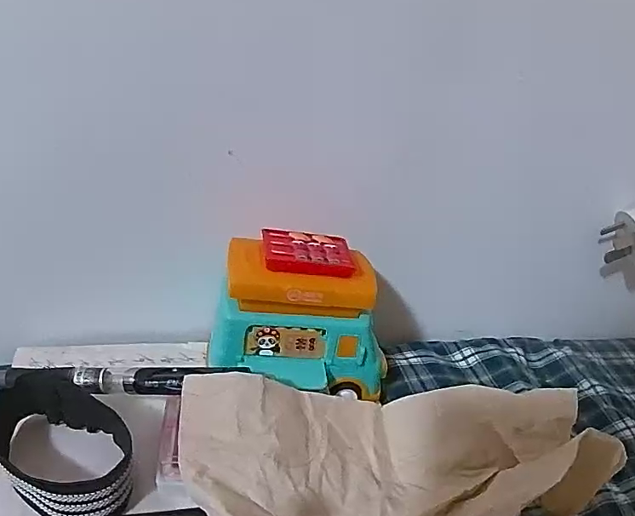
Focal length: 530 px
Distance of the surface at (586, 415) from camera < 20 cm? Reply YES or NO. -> NO
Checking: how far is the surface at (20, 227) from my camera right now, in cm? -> The depth is 23.0 cm.
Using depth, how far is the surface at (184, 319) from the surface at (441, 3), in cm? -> It comes to 20.1 cm.
